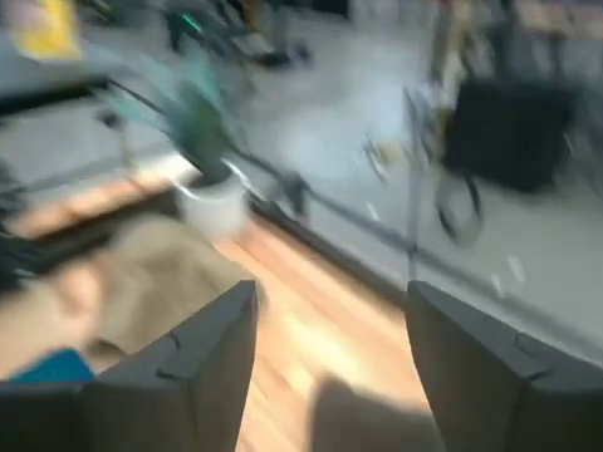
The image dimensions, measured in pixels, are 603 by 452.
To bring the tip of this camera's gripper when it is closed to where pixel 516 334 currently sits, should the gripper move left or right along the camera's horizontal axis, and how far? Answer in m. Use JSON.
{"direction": "right", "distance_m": 0.030}

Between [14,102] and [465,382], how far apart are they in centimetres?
87.5

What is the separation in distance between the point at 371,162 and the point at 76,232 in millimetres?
2209

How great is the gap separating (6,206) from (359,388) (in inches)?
14.34

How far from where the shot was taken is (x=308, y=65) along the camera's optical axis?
4214 millimetres

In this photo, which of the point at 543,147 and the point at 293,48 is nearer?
the point at 543,147

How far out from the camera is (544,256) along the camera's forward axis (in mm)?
1842

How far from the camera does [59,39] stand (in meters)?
0.819

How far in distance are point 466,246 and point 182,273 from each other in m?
1.719

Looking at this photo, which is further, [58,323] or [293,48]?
[293,48]

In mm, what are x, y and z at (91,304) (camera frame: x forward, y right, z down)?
(485, -253, 95)

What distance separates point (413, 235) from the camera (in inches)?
78.70

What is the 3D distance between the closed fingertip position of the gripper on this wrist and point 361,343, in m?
0.349

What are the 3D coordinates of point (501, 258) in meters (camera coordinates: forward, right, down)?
(1.847, 0.909, 0.146)

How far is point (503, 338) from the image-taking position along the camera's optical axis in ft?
0.237

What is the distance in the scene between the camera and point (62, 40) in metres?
0.824

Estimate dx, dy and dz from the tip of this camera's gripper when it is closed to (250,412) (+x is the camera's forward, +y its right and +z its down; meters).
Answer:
(0.264, -0.056, 0.153)

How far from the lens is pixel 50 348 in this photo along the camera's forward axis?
432mm

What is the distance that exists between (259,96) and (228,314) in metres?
3.678

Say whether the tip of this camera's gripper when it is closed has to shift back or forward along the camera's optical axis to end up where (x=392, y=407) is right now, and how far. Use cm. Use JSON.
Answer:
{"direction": "forward", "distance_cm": 26.8}

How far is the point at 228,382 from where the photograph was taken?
0.076 metres

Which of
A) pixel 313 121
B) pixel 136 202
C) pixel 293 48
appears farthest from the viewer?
pixel 293 48

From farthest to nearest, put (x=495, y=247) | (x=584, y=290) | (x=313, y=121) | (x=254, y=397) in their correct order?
(x=313, y=121) → (x=495, y=247) → (x=584, y=290) → (x=254, y=397)

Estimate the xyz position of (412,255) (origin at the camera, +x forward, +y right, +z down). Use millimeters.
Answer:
(1885, 513, 137)

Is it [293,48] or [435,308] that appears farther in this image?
[293,48]

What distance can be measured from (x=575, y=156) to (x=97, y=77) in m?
2.672

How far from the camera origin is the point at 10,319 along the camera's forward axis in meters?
0.464
